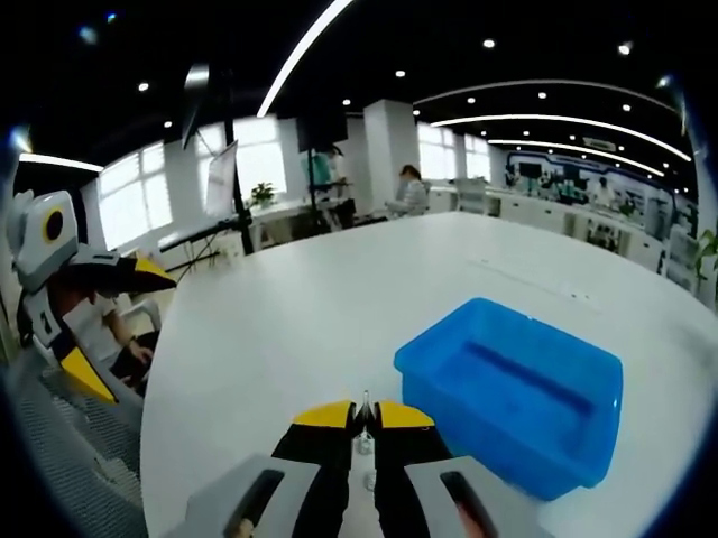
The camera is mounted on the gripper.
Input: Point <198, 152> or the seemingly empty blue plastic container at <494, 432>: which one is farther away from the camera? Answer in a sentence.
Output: Between point <198, 152> and the seemingly empty blue plastic container at <494, 432>, the object deeper in the scene is point <198, 152>.
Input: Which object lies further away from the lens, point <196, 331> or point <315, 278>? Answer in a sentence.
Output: In terms of distance to the camera, between point <196, 331> and point <315, 278> the larger belongs to point <315, 278>.
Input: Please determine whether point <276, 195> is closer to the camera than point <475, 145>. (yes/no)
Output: yes
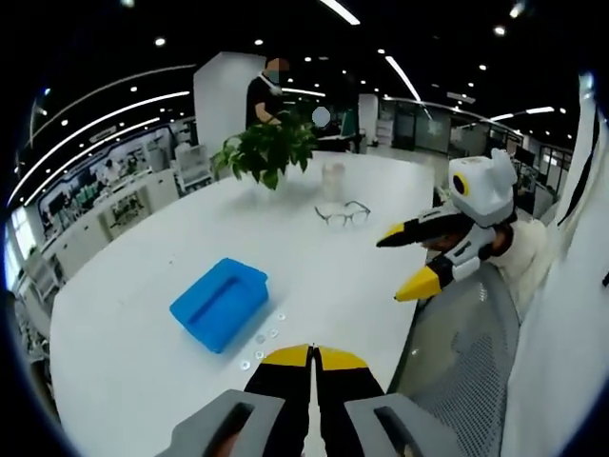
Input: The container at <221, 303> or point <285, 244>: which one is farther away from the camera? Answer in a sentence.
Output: Between the container at <221, 303> and point <285, 244>, the object deeper in the scene is point <285, 244>.
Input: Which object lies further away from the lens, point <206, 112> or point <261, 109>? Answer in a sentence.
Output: In terms of distance to the camera, between point <206, 112> and point <261, 109> the larger belongs to point <206, 112>.
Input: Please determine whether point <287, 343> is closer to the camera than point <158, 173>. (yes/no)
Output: yes
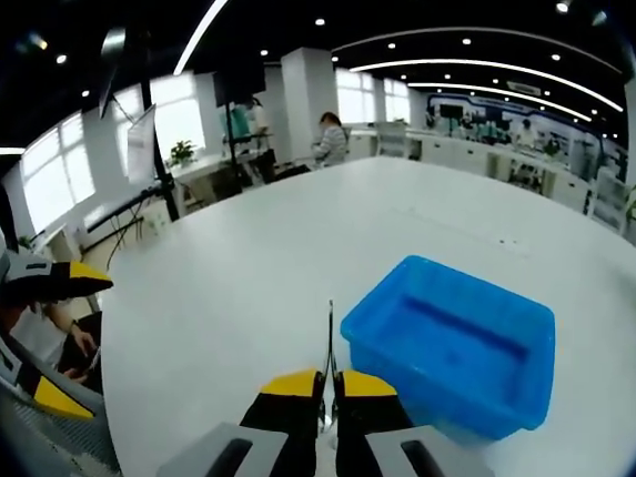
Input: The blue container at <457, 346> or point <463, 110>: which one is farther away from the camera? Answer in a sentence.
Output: Between the blue container at <457, 346> and point <463, 110>, the object deeper in the scene is point <463, 110>.
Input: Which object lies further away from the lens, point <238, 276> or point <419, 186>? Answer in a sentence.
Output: In terms of distance to the camera, between point <238, 276> and point <419, 186> the larger belongs to point <419, 186>.
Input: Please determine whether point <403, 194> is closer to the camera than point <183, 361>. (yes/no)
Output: no
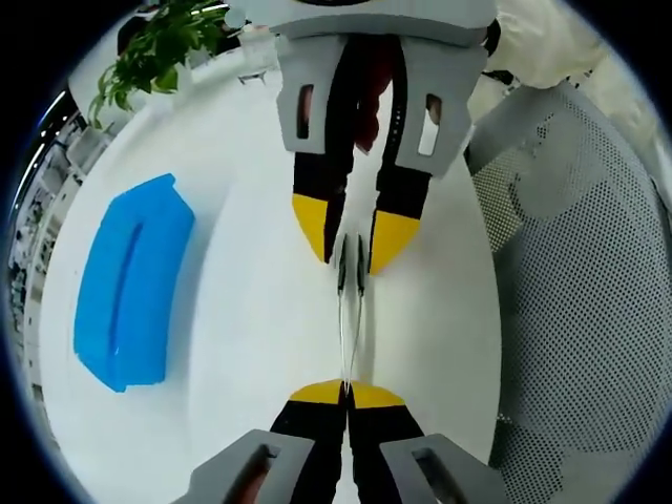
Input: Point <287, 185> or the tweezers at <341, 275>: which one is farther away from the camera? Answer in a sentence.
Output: Between point <287, 185> and the tweezers at <341, 275>, the object deeper in the scene is point <287, 185>.
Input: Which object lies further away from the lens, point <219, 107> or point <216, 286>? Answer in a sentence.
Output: In terms of distance to the camera, between point <219, 107> and point <216, 286> the larger belongs to point <219, 107>.
